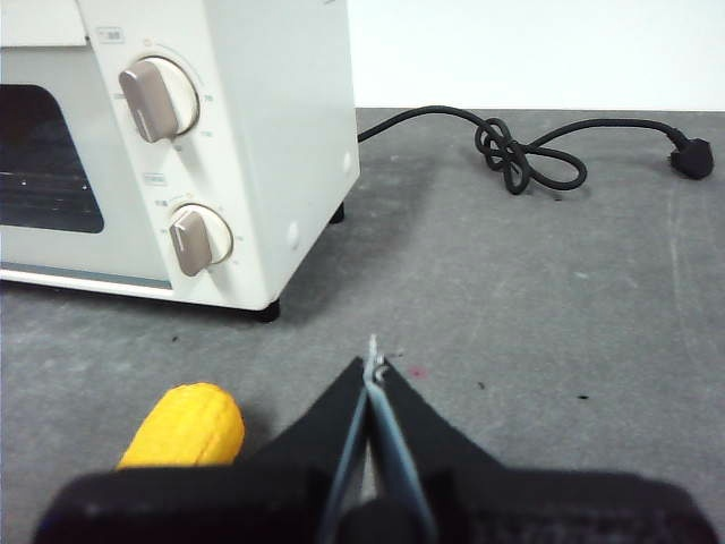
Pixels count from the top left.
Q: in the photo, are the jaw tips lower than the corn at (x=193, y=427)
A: no
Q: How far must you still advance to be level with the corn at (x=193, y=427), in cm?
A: 6.9
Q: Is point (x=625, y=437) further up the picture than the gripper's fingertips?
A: no
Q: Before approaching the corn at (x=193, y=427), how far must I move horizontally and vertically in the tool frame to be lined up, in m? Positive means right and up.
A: (-0.078, -0.073)
